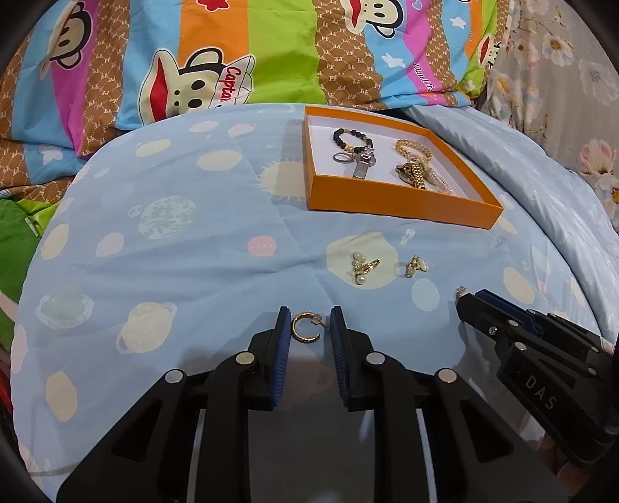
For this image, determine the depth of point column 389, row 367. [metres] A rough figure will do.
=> around 0.07m
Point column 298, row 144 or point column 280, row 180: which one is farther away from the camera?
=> point column 298, row 144
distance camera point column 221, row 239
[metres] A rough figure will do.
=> around 0.16m
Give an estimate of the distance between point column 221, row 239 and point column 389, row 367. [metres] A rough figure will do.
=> around 0.13m
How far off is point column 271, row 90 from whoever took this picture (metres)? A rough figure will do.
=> around 0.36m
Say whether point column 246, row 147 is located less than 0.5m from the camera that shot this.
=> yes
